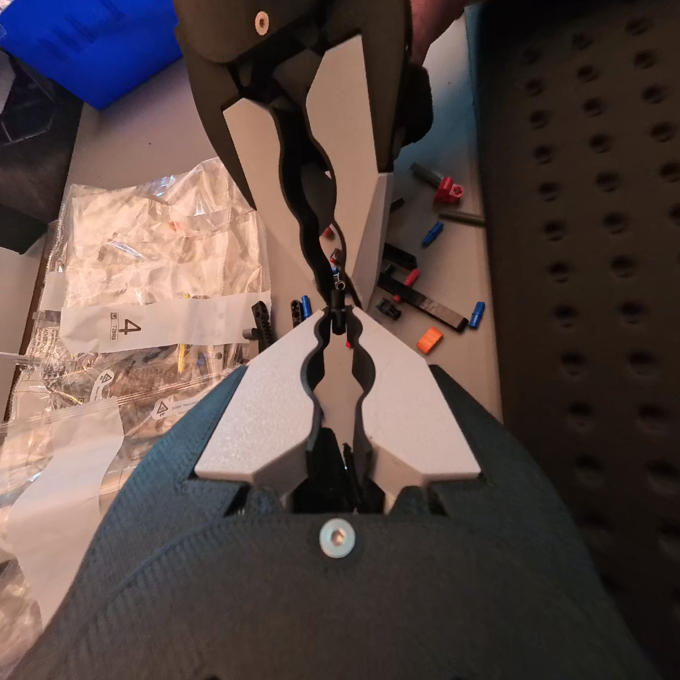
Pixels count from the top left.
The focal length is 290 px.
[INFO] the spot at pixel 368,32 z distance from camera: 0.092 m
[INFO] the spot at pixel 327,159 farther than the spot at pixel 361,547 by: 0.069 m
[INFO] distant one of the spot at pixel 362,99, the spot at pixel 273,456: The spot at pixel 362,99
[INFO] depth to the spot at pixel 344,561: 0.047 m
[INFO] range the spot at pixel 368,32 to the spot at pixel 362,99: 0.017 m
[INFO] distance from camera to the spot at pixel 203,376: 0.209 m
